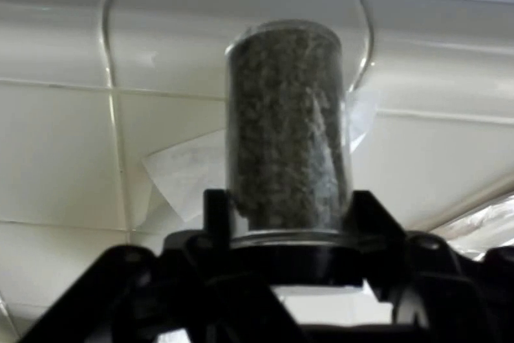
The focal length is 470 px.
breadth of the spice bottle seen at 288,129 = 0.037 m
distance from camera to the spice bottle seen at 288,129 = 0.139 m
